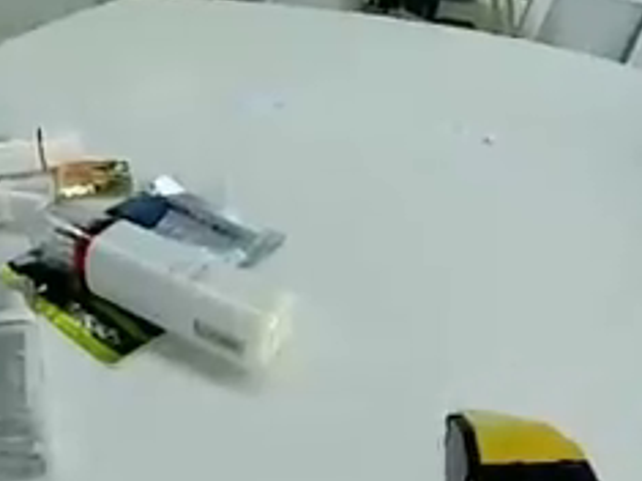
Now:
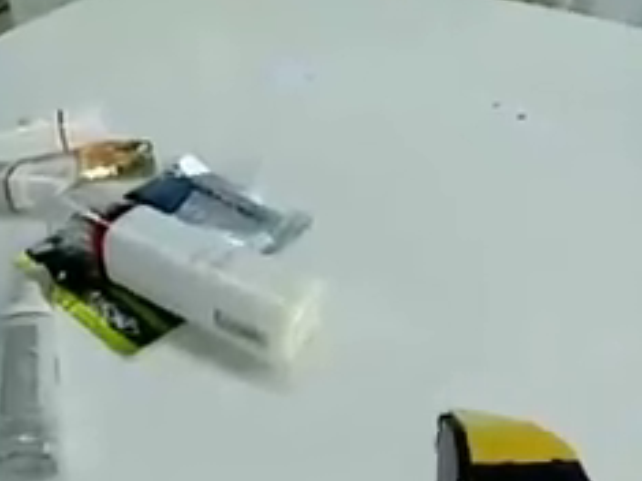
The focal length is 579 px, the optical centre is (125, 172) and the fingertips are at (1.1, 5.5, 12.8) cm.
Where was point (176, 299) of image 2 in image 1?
[155, 309]
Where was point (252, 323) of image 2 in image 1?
[231, 332]
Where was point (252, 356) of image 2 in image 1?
[230, 363]
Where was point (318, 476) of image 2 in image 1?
[297, 477]
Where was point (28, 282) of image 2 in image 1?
[12, 292]
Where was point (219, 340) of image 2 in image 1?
[198, 348]
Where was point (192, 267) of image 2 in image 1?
[172, 278]
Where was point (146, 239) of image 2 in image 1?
[126, 252]
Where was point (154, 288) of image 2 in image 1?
[134, 299]
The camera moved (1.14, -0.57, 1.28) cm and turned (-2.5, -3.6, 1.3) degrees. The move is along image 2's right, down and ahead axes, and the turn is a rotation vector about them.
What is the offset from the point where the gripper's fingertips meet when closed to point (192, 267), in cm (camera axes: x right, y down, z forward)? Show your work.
Same point in image 1: (172, 278)
Lens distortion: small
Without the rotation = (172, 278) rotated by (2.5, 3.6, -1.3) degrees = (211, 251)
Parallax in x = 211 − 192 = 19 px
Pixels from centre = 211 − 125 = 86 px
Depth = (focal length × move right − pixels from centre × move ahead) ÷ parallax = (579 × 1.14 − 86 × 1.28) ÷ 19 = (660.06 − 110.08) ÷ 19 = 549.98 ÷ 19 = 28.9 cm
Right of the camera = (x − centre x) × depth ÷ focal length = (192 − 125) × 28.9 ÷ 579 = 3.3 cm
Down from the camera = (y − centre y) × depth ÷ focal length = (267 − 172) × 28.9 ÷ 579 = 4.7 cm
Offset = (right, down, depth) − fingertips = (3.3, 4.7, 28.9) − (1.1, 5.5, 12.8) = (2.2, -0.8, 16.1) cm
Between the fingers? no
